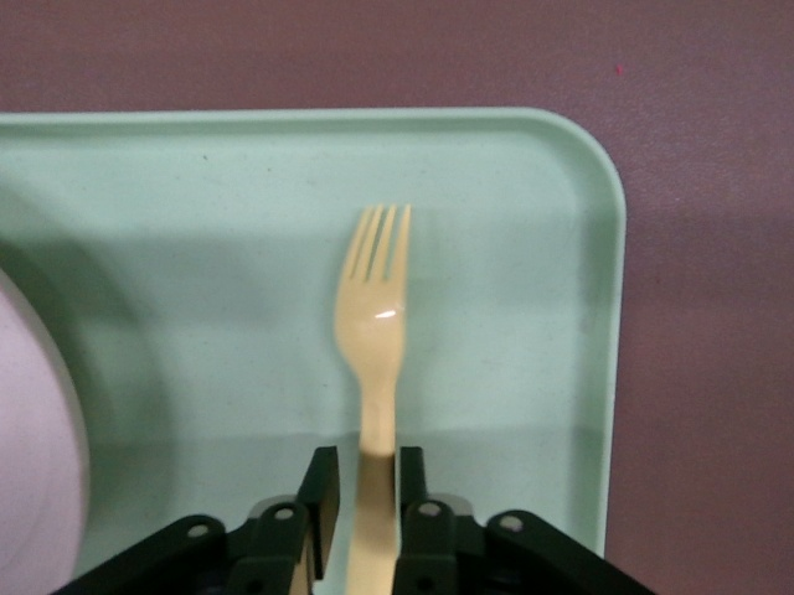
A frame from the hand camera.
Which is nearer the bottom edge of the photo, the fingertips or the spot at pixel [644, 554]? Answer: The spot at pixel [644, 554].
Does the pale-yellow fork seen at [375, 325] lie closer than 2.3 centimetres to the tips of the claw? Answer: Nope.
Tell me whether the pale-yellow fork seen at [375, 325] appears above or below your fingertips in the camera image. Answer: Above.
